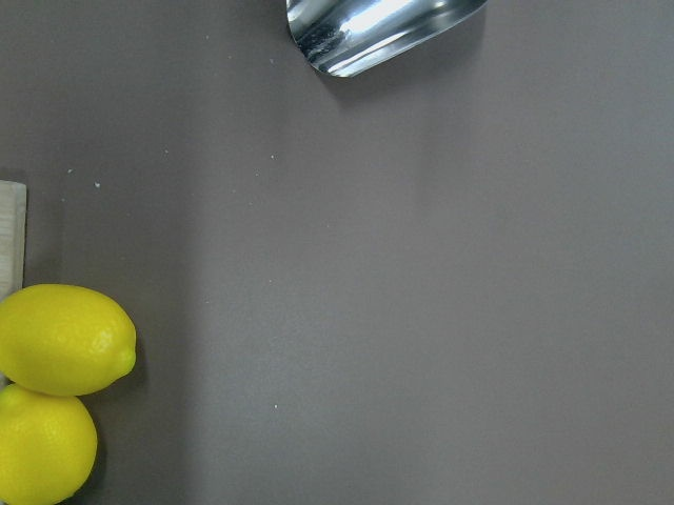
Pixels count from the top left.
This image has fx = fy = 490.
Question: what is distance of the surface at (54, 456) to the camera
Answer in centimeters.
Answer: 29.8

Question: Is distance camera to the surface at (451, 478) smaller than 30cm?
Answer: No.

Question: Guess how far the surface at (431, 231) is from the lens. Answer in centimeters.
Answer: 34.9

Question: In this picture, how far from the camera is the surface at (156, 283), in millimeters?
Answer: 338

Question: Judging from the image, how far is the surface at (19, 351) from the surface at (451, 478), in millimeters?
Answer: 310

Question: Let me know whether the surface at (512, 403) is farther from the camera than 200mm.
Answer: Yes.

